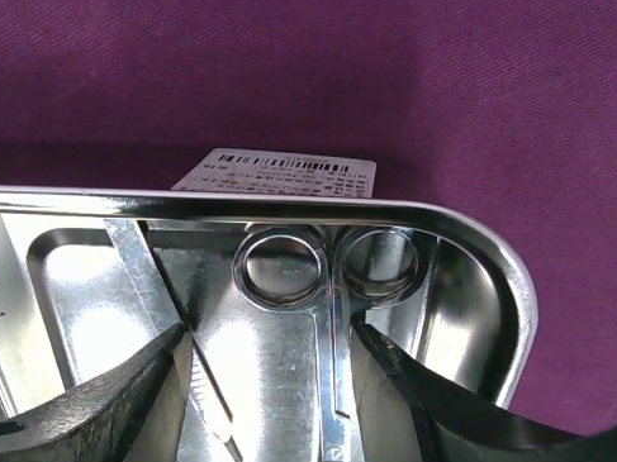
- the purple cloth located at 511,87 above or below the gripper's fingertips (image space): above
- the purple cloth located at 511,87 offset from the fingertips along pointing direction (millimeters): 22
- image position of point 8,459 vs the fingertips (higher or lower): lower
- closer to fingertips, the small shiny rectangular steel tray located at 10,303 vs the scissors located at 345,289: scissors
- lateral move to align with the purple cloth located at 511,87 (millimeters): right by 55
